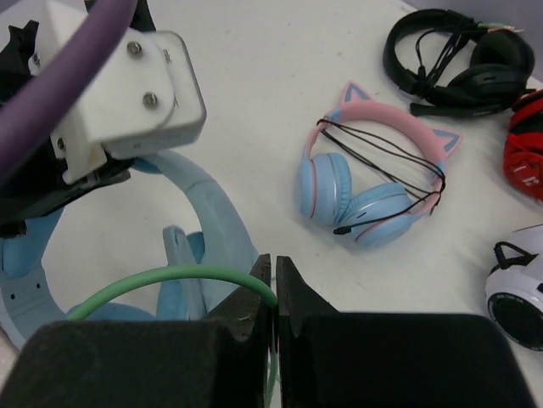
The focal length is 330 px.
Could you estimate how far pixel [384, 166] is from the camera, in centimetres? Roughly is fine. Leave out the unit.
45
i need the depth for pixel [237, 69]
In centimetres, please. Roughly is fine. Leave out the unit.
50
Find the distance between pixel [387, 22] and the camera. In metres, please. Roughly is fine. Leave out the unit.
0.53
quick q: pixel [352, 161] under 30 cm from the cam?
no
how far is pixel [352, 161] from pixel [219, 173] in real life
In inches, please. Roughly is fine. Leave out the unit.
7
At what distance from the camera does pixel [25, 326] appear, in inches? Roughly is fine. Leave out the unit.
9
